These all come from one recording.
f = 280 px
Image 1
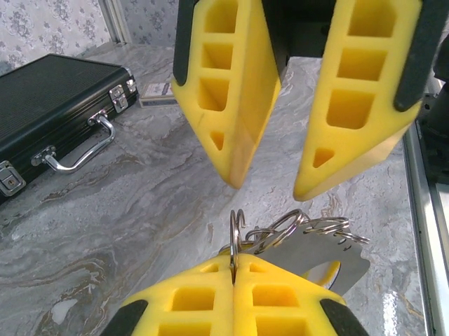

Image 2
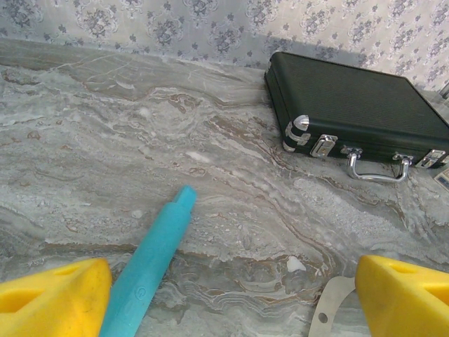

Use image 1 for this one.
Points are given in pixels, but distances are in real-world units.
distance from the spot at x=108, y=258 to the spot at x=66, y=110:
0.22 m
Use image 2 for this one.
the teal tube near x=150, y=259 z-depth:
0.23 m
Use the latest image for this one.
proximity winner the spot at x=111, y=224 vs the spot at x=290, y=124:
the spot at x=111, y=224
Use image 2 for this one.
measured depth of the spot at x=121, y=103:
0.40 m
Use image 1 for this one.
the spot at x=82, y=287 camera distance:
0.25 m
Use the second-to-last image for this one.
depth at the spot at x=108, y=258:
0.27 m
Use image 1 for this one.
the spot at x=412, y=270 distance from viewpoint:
0.25 m
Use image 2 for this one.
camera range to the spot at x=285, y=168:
0.39 m
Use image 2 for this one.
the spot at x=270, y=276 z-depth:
0.28 m
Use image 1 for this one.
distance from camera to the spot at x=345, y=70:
0.08 m
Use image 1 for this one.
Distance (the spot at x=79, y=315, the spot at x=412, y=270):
0.30 m
